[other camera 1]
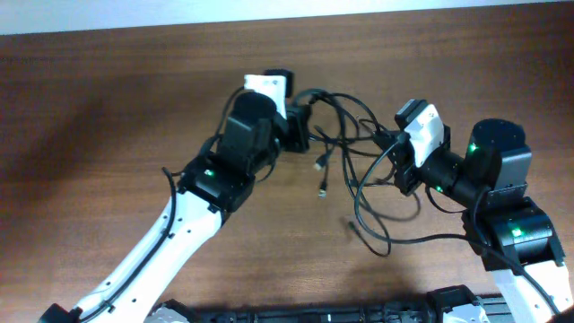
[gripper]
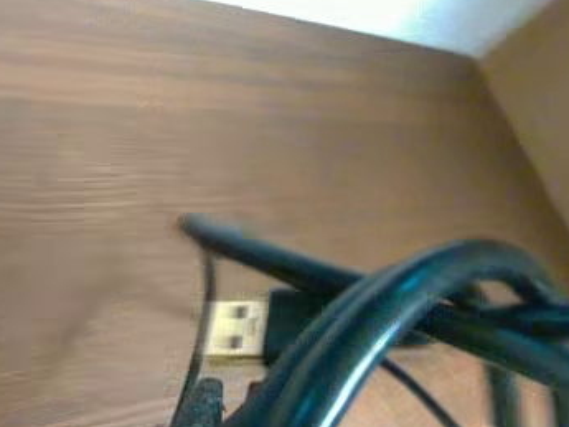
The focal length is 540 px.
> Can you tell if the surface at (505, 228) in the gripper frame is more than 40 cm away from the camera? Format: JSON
{"value": true}
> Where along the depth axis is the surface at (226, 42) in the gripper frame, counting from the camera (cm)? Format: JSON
{"value_cm": 56.6}
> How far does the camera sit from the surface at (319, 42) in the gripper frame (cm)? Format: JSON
{"value_cm": 66.6}
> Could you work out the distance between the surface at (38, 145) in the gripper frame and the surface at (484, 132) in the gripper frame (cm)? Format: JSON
{"value_cm": 63.6}
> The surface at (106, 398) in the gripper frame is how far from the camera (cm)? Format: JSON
{"value_cm": 33.0}
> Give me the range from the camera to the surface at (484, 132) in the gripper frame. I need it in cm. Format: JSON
{"value_cm": 80.6}
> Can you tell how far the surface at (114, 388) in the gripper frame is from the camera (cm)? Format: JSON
{"value_cm": 33.6}
